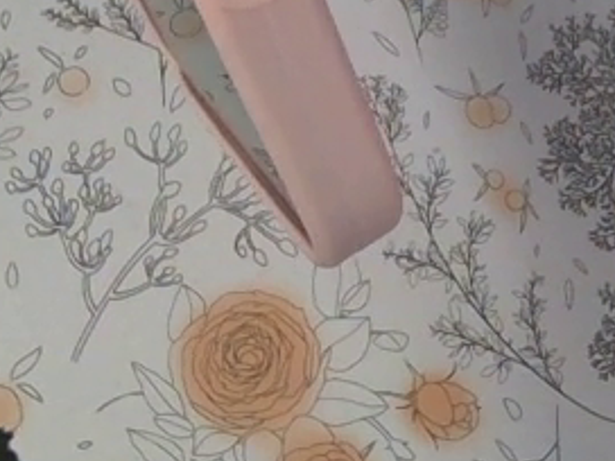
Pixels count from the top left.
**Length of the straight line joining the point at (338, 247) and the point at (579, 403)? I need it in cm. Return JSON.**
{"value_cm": 19.7}

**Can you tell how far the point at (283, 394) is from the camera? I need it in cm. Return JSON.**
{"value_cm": 27.7}

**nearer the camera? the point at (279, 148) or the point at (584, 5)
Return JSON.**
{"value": "point at (279, 148)"}

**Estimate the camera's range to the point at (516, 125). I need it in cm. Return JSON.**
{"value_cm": 30.4}

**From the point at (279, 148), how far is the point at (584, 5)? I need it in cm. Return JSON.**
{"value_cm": 24.8}

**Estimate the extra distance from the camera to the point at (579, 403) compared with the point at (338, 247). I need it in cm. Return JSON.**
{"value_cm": 17.5}

